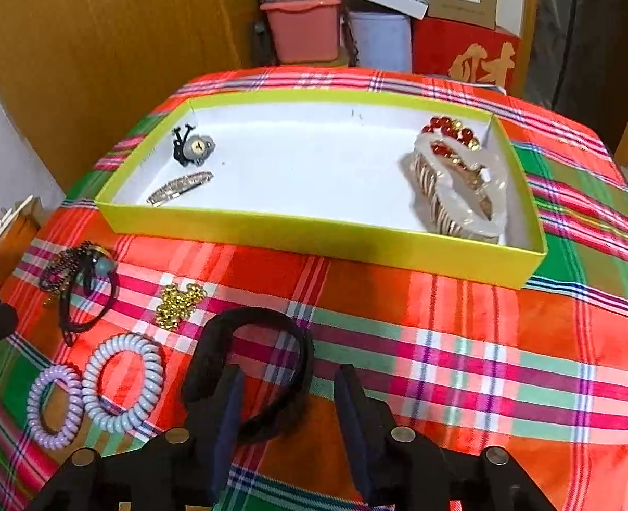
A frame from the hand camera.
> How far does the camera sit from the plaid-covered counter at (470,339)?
The camera is 14.0 cm from the plaid-covered counter at (470,339).
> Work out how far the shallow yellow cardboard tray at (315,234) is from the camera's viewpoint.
The depth is 16.1 cm.
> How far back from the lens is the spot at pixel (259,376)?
Close to 13.8 cm.
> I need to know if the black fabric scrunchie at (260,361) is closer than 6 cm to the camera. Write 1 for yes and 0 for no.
0
